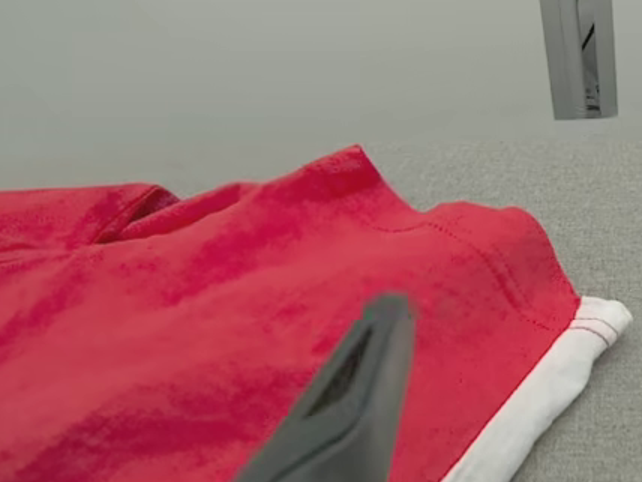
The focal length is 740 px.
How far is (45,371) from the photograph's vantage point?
23.6 centimetres

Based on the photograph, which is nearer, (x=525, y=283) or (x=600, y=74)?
(x=525, y=283)

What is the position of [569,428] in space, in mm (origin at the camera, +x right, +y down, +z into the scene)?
(73, 58, 215)

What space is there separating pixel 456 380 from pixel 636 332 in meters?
0.072

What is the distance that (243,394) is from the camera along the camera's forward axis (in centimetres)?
20.9

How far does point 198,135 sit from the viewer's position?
2.906 feet

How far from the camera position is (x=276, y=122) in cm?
84.3

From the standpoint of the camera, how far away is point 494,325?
0.230m

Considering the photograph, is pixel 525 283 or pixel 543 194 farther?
pixel 543 194

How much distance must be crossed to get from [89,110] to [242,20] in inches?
8.75

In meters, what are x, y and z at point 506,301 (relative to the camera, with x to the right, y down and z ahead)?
(0.058, 0.020, 0.235)

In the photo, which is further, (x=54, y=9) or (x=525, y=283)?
(x=54, y=9)

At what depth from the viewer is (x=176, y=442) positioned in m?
0.208

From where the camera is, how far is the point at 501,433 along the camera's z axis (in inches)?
8.11

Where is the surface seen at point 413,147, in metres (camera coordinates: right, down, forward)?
(0.052, -0.054, 0.435)

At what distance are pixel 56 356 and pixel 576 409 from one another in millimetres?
152

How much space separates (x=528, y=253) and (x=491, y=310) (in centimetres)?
2.4

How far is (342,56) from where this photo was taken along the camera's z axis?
2.547 ft

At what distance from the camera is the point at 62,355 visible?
0.792ft

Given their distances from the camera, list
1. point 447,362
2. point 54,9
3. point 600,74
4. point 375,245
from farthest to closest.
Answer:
point 54,9 → point 600,74 → point 375,245 → point 447,362

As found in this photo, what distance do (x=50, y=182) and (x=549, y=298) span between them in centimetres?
37.1

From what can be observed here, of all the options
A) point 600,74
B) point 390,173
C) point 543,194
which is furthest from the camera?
point 600,74

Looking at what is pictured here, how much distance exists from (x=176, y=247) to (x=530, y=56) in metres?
0.531
